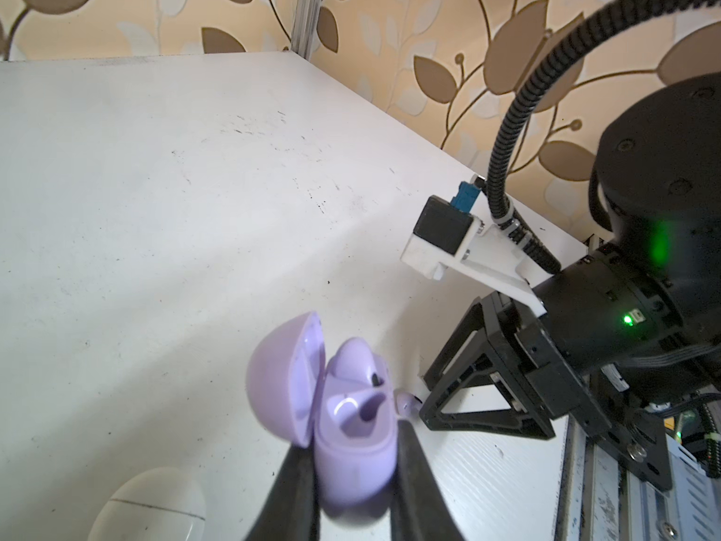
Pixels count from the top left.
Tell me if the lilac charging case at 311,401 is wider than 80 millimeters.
No.

